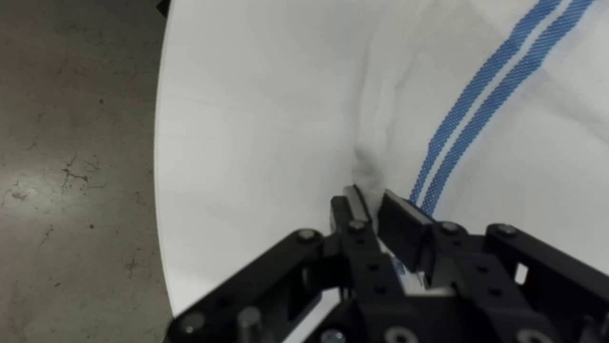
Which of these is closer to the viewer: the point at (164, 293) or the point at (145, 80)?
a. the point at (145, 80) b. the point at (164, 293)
a
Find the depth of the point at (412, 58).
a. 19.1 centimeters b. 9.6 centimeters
a
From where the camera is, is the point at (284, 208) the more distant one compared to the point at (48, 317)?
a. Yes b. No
b
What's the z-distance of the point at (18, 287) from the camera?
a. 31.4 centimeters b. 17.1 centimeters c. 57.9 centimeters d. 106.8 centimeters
d
